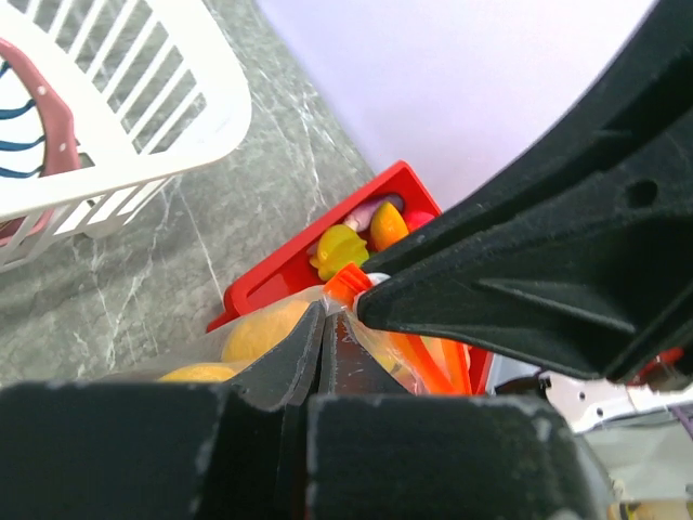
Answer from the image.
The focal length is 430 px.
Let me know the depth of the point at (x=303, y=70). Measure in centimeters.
72.6 cm
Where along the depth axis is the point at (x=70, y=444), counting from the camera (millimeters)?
31 mm
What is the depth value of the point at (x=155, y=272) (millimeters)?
374 mm
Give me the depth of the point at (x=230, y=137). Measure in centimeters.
27.2 cm
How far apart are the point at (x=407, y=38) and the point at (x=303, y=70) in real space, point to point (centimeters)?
18.2 cm
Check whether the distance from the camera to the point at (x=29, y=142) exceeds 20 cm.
yes
